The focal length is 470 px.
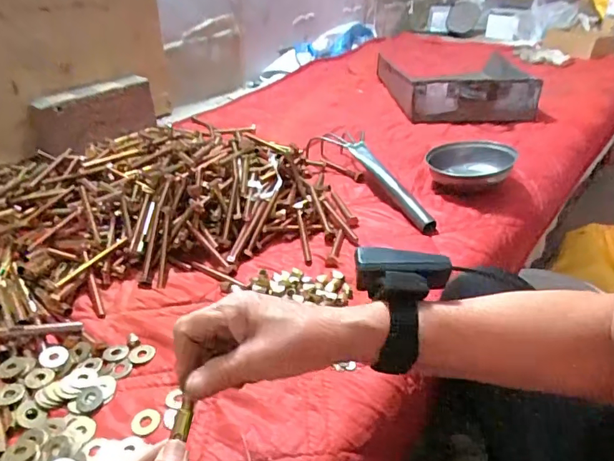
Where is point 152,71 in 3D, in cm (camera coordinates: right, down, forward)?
(-36.5, -37.5, 111.3)

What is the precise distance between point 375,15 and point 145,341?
5.936 ft

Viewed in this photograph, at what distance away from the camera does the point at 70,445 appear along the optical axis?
1.300ft

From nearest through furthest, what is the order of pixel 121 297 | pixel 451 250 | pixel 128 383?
pixel 128 383 → pixel 121 297 → pixel 451 250

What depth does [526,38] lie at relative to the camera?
187.9 cm

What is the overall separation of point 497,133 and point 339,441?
81.6 cm

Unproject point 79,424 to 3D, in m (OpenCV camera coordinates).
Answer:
(-0.199, 0.170, 0.413)

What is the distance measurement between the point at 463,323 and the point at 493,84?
826mm

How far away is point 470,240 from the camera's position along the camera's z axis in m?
0.645

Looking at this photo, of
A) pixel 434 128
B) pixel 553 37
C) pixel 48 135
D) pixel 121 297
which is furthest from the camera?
pixel 553 37

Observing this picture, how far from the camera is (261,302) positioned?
13.09 inches

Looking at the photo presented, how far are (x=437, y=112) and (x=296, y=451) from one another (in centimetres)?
81.8

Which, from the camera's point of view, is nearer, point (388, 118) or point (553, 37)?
point (388, 118)

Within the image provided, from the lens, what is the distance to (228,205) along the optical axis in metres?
0.658

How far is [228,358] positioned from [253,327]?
0.026 meters

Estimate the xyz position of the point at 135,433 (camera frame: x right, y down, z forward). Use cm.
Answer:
(-14.7, 17.4, 40.4)

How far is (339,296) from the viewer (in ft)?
1.783

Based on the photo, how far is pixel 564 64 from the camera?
1535mm

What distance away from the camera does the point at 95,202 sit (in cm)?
64.0

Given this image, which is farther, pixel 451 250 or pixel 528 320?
pixel 451 250

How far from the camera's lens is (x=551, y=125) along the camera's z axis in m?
1.063

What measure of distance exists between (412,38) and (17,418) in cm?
180.0

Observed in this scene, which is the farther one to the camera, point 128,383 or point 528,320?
point 128,383
